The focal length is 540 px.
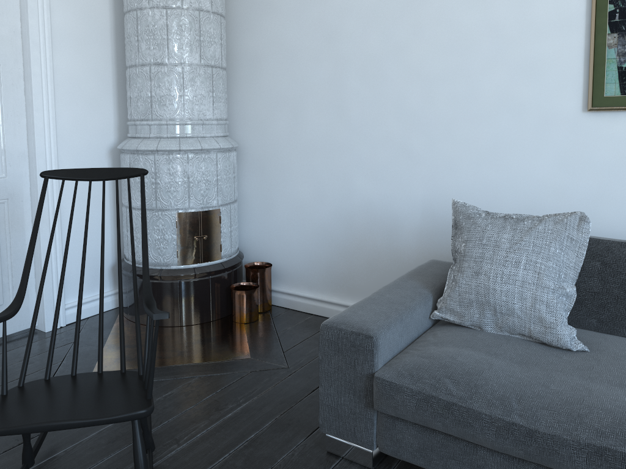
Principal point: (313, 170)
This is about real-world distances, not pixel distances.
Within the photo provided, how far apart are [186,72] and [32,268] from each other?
4.63 ft

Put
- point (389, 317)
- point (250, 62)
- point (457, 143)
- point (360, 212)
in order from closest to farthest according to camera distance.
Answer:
1. point (389, 317)
2. point (457, 143)
3. point (360, 212)
4. point (250, 62)

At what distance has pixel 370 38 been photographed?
296cm

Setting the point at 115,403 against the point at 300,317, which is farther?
the point at 300,317

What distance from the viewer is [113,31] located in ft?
11.0

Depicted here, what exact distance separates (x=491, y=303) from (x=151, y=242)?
195cm

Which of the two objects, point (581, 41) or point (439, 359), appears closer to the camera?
point (439, 359)

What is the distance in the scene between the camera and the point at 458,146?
8.95 feet

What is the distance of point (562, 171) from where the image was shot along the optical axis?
8.09 feet

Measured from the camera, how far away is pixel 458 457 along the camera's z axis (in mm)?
1626

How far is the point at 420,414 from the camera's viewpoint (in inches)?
64.8

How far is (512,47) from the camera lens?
100 inches

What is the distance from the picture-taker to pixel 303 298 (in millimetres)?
3338

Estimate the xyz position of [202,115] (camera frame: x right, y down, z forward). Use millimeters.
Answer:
(-648, -323, 3143)

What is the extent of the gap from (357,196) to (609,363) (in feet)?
5.20

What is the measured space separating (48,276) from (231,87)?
5.17 feet

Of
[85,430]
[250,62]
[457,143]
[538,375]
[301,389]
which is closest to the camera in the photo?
[538,375]

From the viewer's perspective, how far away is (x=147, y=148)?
3.03 metres

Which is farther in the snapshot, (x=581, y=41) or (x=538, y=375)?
(x=581, y=41)

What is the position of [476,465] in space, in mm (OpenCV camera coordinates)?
(485, 877, 1598)

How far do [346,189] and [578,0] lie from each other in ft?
4.90

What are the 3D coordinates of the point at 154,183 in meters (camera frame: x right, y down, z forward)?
(-0.90, 0.07, 3.06)

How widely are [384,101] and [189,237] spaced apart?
1.35 metres
